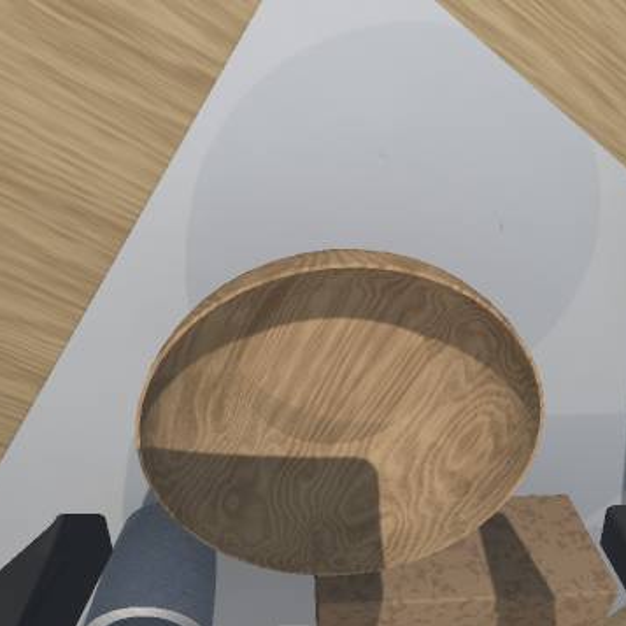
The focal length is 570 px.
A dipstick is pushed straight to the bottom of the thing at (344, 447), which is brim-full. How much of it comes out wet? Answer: 34mm
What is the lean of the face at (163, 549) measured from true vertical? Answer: 3 deg
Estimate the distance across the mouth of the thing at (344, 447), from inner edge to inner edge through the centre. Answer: 108mm
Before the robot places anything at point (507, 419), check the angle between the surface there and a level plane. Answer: 66 deg
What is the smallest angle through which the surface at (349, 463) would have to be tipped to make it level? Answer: 34 deg
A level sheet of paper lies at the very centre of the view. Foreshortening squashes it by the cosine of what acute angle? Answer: 30 deg
